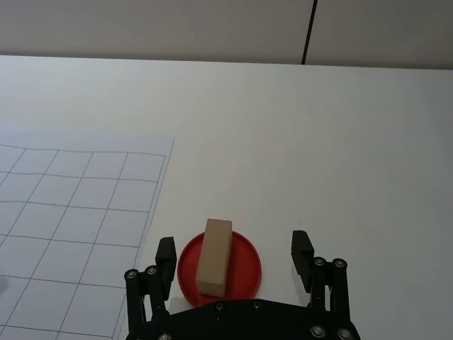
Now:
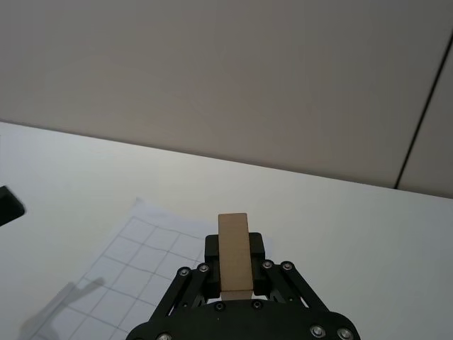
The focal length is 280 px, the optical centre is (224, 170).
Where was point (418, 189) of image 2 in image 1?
[325, 62]
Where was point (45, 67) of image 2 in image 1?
out of view
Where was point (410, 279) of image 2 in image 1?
[317, 150]
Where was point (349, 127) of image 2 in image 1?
out of view
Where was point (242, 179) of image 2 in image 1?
[133, 77]
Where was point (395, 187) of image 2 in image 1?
[303, 62]
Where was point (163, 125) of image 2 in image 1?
[12, 19]
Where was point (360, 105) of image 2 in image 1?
out of view
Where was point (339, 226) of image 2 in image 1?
[246, 111]
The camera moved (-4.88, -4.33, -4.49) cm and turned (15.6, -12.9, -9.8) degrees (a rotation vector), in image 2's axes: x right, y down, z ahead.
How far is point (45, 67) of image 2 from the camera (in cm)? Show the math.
Same point in image 1: out of view, so can't triangulate
Depth: about 53.7 cm
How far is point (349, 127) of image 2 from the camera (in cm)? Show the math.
Same point in image 1: out of view, so can't triangulate
Depth: about 39.7 cm
